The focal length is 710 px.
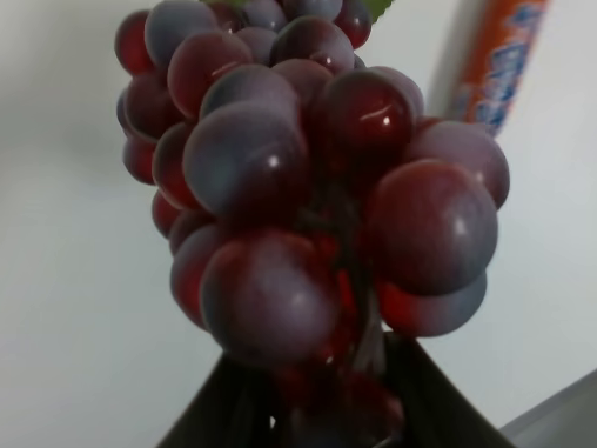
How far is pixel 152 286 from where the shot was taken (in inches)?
14.12

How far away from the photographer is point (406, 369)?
0.10m

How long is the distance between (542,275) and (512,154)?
0.228ft

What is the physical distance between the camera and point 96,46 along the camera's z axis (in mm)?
340

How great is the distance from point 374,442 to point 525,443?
53.4cm

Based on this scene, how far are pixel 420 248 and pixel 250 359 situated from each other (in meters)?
0.02

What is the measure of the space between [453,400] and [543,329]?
331 mm

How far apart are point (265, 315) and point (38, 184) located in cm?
29.0

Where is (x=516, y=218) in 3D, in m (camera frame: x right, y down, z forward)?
(0.119, -0.003, 0.392)

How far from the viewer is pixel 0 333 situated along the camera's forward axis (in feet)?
1.14

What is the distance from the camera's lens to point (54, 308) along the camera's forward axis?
35.1cm

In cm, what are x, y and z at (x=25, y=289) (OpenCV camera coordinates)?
(-13.1, 3.2, 34.7)

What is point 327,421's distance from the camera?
90mm

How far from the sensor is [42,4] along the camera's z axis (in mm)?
333

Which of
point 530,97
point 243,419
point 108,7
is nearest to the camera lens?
point 243,419

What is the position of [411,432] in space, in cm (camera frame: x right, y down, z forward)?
(1.4, 2.5, 8.8)

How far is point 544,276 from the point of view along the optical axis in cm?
39.8

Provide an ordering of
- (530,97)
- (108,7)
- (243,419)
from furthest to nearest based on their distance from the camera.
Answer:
(530,97), (108,7), (243,419)

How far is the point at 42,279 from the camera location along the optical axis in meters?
0.35

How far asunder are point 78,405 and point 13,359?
3.8cm

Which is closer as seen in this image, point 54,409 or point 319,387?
point 319,387

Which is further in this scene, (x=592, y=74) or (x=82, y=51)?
(x=592, y=74)

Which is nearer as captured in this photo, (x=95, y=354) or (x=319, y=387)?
(x=319, y=387)
